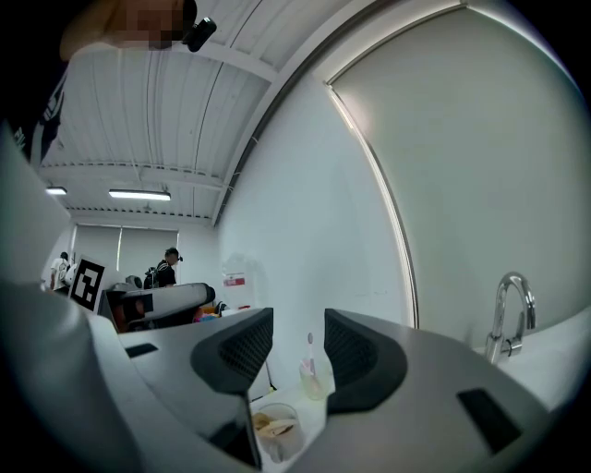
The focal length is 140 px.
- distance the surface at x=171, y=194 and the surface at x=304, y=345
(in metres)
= 3.58
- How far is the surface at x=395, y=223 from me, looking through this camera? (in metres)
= 0.46
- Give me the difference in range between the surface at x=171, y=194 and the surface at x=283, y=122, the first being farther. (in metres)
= 1.28
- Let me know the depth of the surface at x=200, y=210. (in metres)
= 3.22
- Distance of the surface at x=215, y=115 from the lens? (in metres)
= 1.23
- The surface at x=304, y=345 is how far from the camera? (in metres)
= 0.66
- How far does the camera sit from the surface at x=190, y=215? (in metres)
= 3.37
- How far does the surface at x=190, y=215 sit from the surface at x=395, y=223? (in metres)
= 4.49
